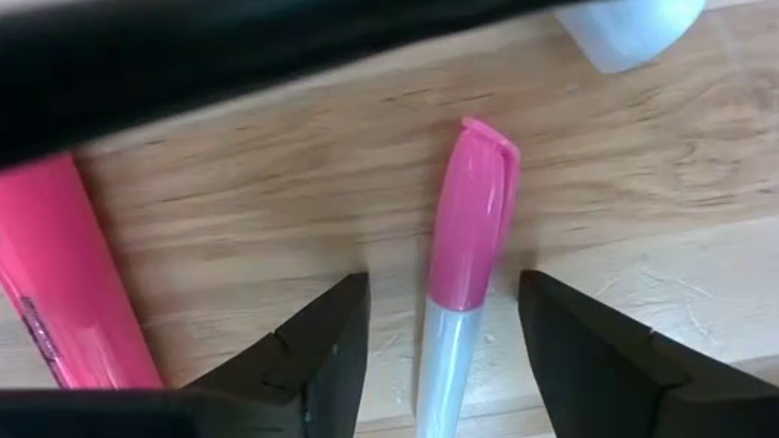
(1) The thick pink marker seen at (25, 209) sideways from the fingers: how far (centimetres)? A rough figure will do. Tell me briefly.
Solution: 7cm to the left, approximately.
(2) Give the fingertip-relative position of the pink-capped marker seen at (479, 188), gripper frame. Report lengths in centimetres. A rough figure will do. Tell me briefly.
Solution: Estimate: 0cm to the right, 3cm up and 1cm back.
